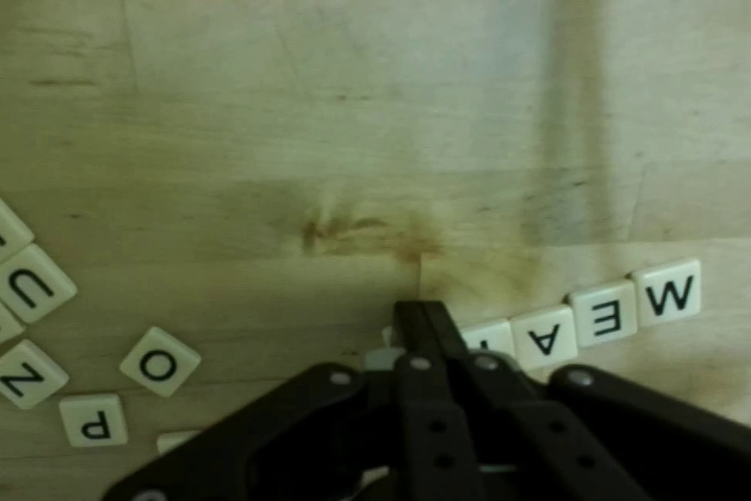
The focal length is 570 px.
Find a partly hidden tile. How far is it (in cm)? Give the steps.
Pixel: (24, 374)
Opposite edges: (4, 354), (46, 397)
Apparent span = sqrt((46 - 4)^2 + (397 - 354)^2) = 60 px
True span: about 1.8 cm
Depth = focal length * true span / apparent span = 570 * 1.8 / 60 = 17.1 cm
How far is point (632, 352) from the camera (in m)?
0.18
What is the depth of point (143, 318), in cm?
17.2
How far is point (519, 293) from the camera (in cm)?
17.2
